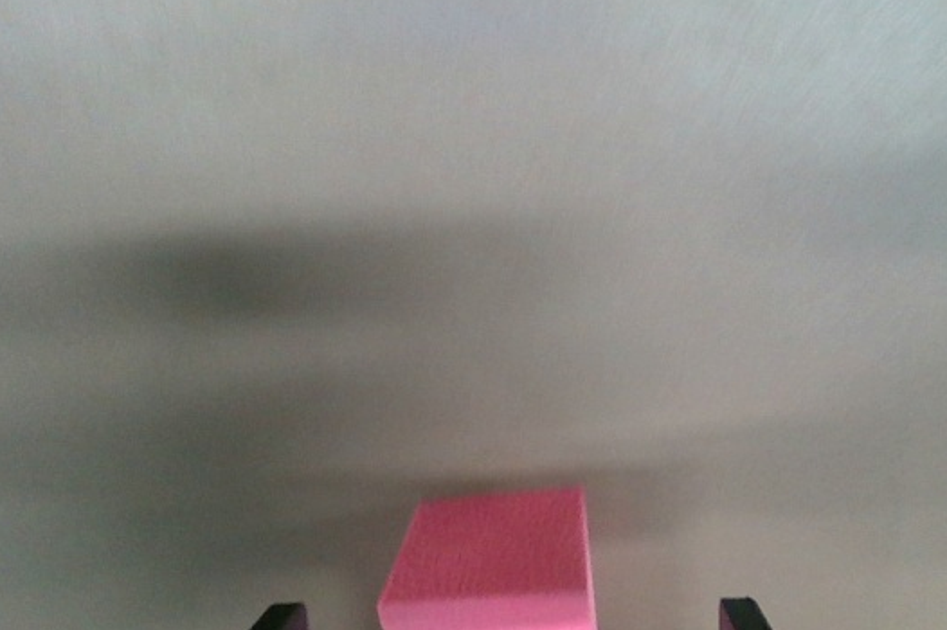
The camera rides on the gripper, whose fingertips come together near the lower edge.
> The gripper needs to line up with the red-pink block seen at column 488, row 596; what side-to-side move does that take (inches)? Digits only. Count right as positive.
-0.4
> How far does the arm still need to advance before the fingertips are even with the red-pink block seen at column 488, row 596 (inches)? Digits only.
1.1
